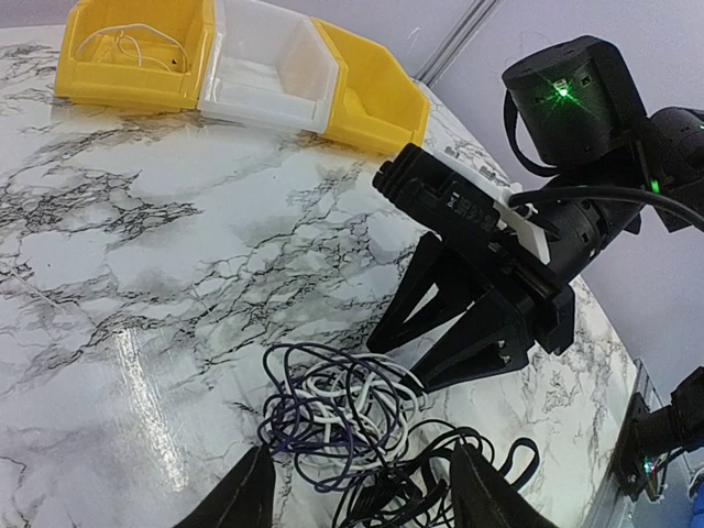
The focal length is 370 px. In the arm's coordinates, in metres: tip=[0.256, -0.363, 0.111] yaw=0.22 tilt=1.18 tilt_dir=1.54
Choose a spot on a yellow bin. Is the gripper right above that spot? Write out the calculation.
Yellow bin: pixel (123, 54)
Where the gripper would land: (258, 487)
Offset right in the image ≈ -0.223 m
Offset up in the image ≈ 0.338 m
Image right, in the arm's axes = (cos(yaw), sin(yaw)) = (cos(0.22), sin(0.22)) = (0.976, 0.218)
Image up, in the arm's axes = (-sin(yaw), cos(yaw)) = (-0.218, 0.976)
Move = offset right × image right + offset up × image up = -0.223 × (0.976, 0.218) + 0.338 × (-0.218, 0.976) = (-0.291, 0.281) m
Goal = tip + move = (0.256, -0.363) + (-0.291, 0.281) = (-0.035, -0.082) m
Distance to move = √((-0.291)² + 0.281²) = 0.405 m
Lined up (within 0.02 m)? 0.405 ≥ 0.02, so no
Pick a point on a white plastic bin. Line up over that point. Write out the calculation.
White plastic bin: pixel (272, 68)
Where the gripper would land: (258, 487)
Offset right in the image ≈ -0.067 m, after correcting for the viewing angle (in raw pixels, the point is right of the landing spot)
Offset up in the image ≈ 0.431 m
Image right, in the arm's axes = (cos(yaw), sin(yaw)) = (cos(0.22), sin(0.22)) = (0.976, 0.218)
Image up, in the arm's axes = (-sin(yaw), cos(yaw)) = (-0.218, 0.976)
Move = offset right × image right + offset up × image up = -0.067 × (0.976, 0.218) + 0.431 × (-0.218, 0.976) = (-0.159, 0.406) m
Goal = tip + move = (0.256, -0.363) + (-0.159, 0.406) = (0.097, 0.043) m
Distance to move = √((-0.159)² + 0.406²) = 0.436 m
Lined up already (within 0.02 m)? 0.436 ≥ 0.02, so no
